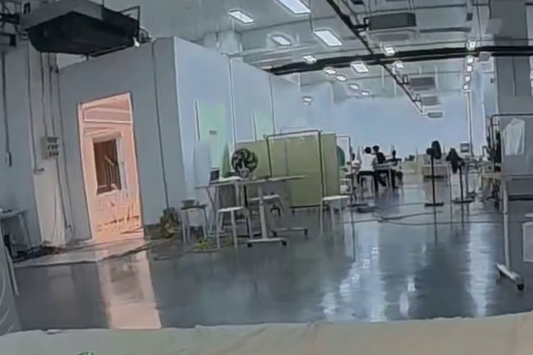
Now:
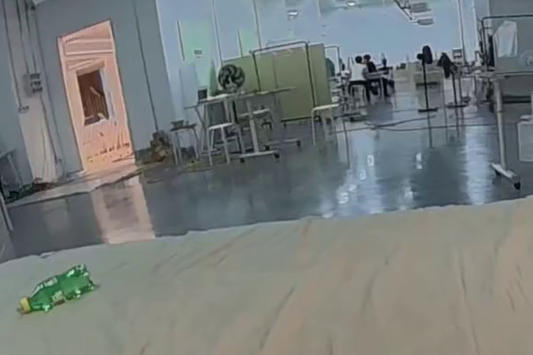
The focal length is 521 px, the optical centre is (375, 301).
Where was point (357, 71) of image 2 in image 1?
[366, 161]
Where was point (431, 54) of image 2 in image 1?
[440, 149]
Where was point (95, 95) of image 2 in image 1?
[110, 165]
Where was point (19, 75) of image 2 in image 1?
[37, 137]
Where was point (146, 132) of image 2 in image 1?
[156, 207]
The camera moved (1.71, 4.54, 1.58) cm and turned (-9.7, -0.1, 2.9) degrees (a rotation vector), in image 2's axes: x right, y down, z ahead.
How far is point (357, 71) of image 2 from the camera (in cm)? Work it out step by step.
Same point in image 1: (366, 161)
Lens distortion: too large to triangulate
Estimated depth ≈ 696.9 cm
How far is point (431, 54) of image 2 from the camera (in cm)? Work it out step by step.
Same point in image 1: (440, 149)
Lens distortion: too large to triangulate
Estimated depth ≈ 687.9 cm
